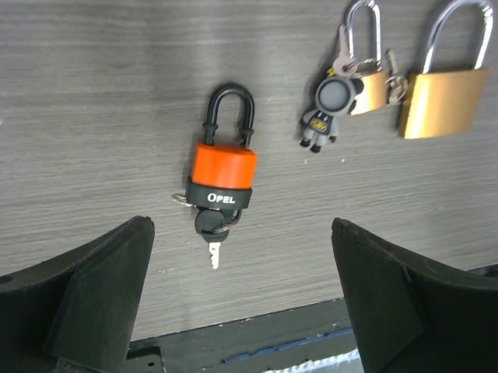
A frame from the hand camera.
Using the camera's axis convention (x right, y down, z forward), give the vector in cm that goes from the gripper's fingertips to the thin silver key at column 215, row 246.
(-2.6, 3.1, 10.9)

